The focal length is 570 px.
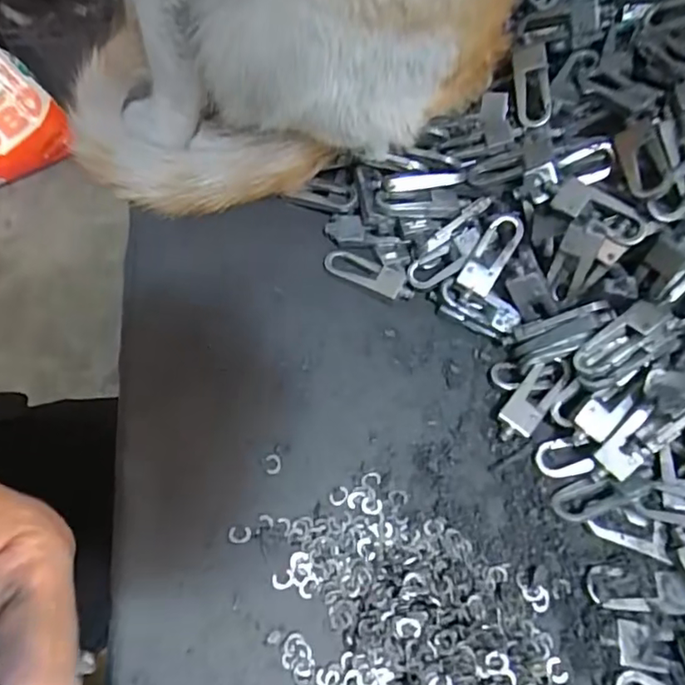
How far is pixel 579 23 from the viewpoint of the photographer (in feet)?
0.916

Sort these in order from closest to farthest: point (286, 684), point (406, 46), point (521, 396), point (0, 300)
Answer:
point (286, 684) < point (406, 46) < point (521, 396) < point (0, 300)

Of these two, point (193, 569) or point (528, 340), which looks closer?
point (193, 569)

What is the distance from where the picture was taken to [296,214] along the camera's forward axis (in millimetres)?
282

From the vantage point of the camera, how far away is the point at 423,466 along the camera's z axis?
227 mm

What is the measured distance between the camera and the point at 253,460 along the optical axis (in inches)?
8.81

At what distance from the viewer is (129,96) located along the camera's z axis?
0.935 feet

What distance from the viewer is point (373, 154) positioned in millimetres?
267

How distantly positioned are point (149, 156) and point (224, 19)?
0.087 meters

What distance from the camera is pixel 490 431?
0.780ft

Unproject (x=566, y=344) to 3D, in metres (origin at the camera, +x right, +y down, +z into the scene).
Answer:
(0.094, 0.001, 0.238)

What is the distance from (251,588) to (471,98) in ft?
0.794

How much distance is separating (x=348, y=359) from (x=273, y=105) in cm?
10.8

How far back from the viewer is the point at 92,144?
0.873 feet

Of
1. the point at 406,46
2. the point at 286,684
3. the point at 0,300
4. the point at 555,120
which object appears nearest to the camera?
the point at 286,684

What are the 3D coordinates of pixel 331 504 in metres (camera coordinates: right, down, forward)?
(-0.004, 0.062, 0.218)

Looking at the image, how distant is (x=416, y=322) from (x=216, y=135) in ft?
0.415

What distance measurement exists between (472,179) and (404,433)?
5.03 inches

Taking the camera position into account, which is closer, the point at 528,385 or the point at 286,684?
the point at 286,684

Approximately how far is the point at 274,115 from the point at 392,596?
0.188 metres

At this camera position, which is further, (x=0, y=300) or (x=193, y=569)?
(x=0, y=300)

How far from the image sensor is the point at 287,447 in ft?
0.745

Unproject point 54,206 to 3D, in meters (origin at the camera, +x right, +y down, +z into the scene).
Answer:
(-0.578, -0.273, 1.141)
